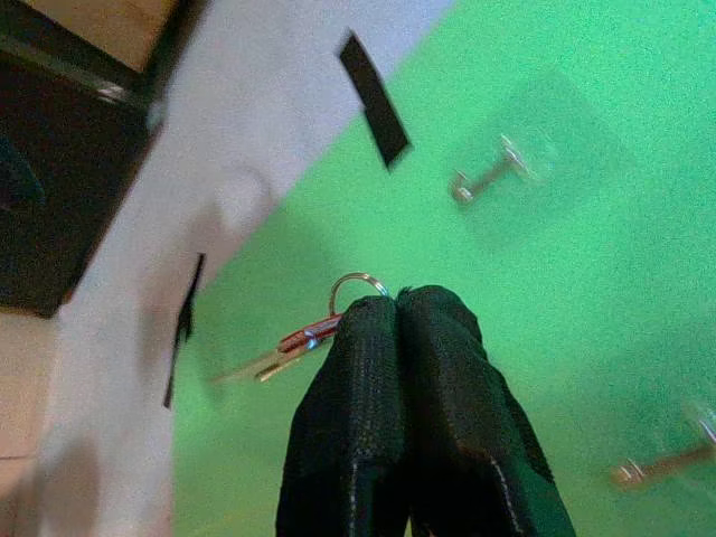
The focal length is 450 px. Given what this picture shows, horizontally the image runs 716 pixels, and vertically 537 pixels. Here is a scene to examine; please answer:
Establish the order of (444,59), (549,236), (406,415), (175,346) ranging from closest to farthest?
(406,415)
(549,236)
(444,59)
(175,346)

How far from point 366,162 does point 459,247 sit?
79mm

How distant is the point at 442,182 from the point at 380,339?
0.396ft

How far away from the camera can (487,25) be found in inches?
7.34

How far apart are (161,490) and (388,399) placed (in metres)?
0.320

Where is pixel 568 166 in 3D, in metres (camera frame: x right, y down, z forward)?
(0.068, -0.032, 0.145)

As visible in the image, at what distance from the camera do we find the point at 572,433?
126 mm

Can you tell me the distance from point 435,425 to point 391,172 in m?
0.162

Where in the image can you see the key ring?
(355,286)

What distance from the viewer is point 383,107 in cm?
22.6

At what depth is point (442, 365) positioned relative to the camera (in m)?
0.068

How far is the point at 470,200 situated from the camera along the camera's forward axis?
0.559 ft

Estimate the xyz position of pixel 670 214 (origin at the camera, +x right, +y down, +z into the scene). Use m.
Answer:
(0.084, -0.014, 0.121)

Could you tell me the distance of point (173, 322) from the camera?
367mm

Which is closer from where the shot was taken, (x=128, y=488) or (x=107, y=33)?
(x=128, y=488)

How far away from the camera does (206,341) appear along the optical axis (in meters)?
0.312

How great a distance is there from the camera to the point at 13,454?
65.6 cm

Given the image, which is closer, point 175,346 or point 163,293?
point 175,346
